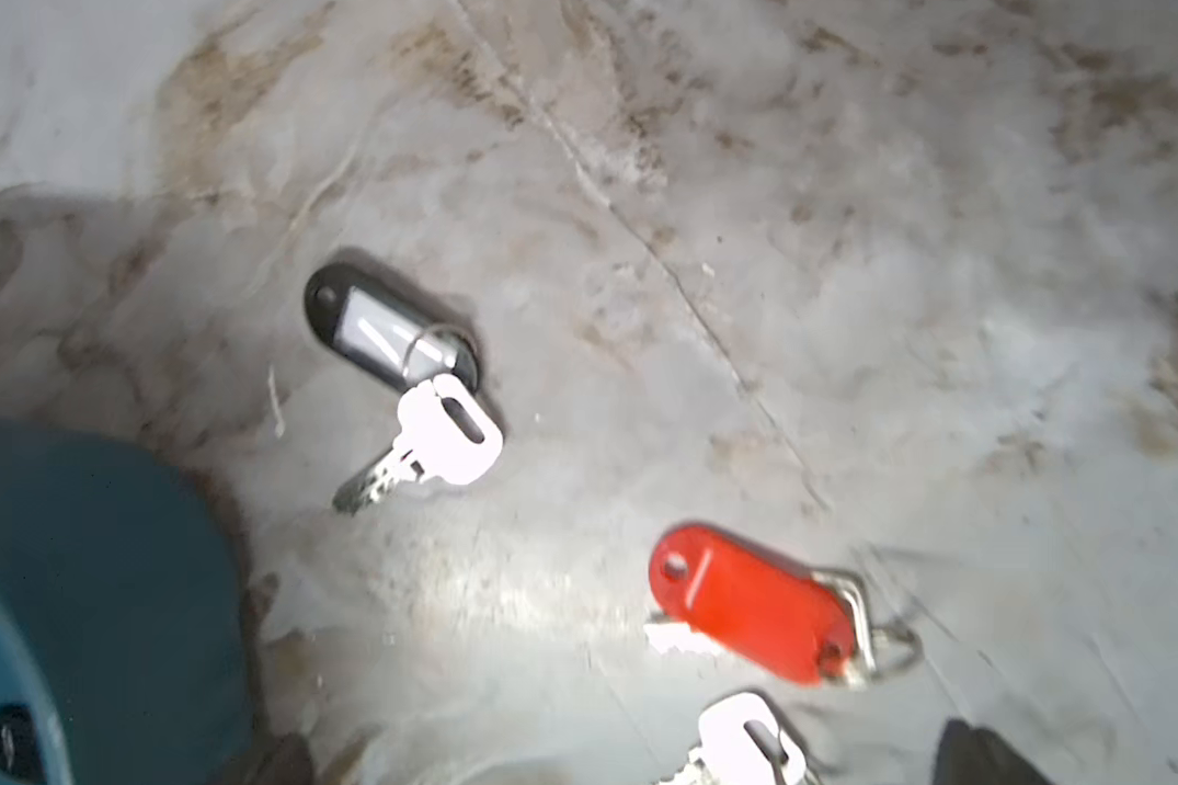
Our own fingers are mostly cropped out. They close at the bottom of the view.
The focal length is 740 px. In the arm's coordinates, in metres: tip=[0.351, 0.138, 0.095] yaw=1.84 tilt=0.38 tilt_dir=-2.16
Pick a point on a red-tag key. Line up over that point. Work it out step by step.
Red-tag key: at (754, 602)
Where the gripper would land: (720, 520)
Offset right in the picture ≈ 0.009 m
Offset up in the picture ≈ -0.017 m
Picture right, in the arm's axes = (cos(yaw), sin(yaw)) = (cos(1.84), sin(1.84)) = (-0.266, 0.964)
Picture up, in the arm's axes = (-sin(yaw), cos(yaw)) = (-0.964, -0.266)
Move = offset right * picture right + offset up * picture up = 0.009 * (-0.266, 0.964) + (-0.017) * (-0.964, -0.266) = (0.014, 0.013) m
Target = tip + move = (0.351, 0.138) + (0.014, 0.013) = (0.365, 0.151) m
Distance to move = sqrt(0.014^2 + 0.013^2) = 0.019 m
Already lined up (within 0.02 m)? 0.019 < 0.02, so yes
